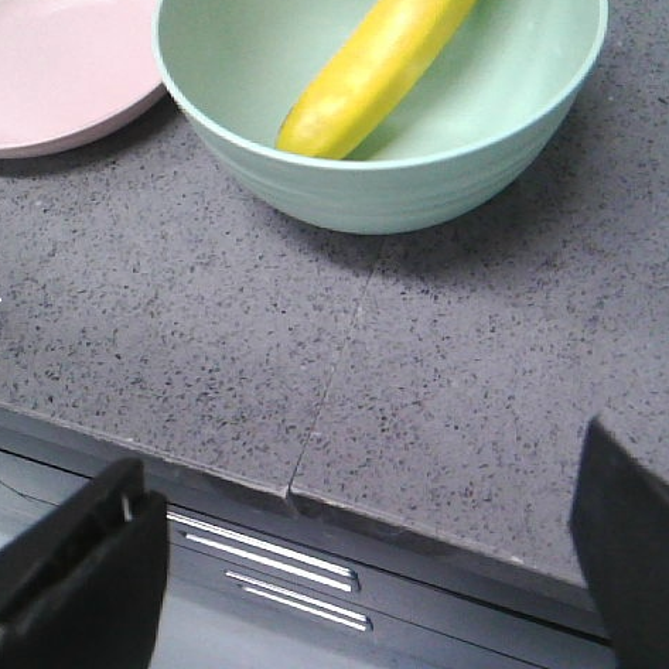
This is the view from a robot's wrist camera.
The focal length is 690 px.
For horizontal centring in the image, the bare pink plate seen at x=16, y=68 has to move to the right.
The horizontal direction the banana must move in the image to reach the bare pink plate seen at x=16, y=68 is left.
